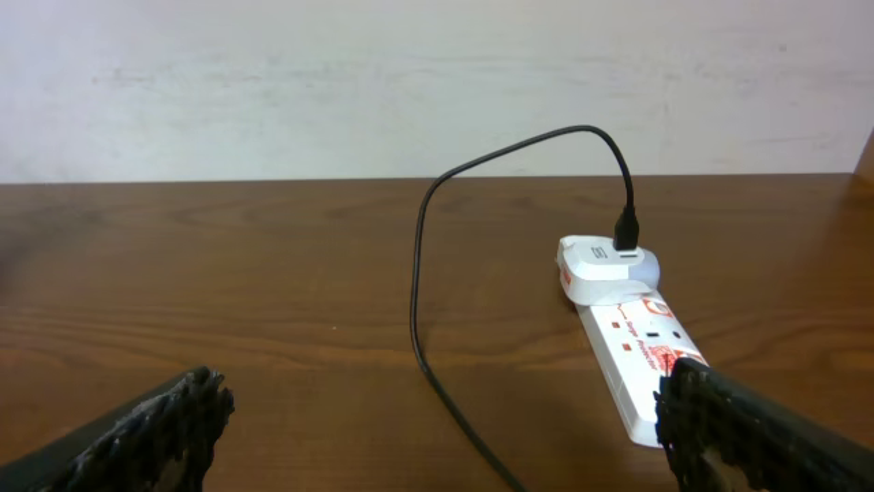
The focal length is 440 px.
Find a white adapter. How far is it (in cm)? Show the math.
Pixel: (608, 278)
Edges: (593, 349), (672, 314)
Span in the image = sqrt((672 - 593)**2 + (349 - 314)**2) = 86 px
Physical span ~ 6.1 cm
Depth = focal length * physical span / span in the image = 440 * 6.1 / 86 = 31.2 cm
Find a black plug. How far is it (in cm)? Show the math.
Pixel: (626, 231)
Edges: (626, 207), (626, 249)
Span in the image = 249 - 207 = 42 px
Physical span ~ 3.3 cm
Depth = focal length * physical span / span in the image = 440 * 3.3 / 42 = 34.6 cm
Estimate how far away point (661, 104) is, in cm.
55.7
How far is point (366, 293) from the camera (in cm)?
39.6
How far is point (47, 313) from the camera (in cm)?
38.9
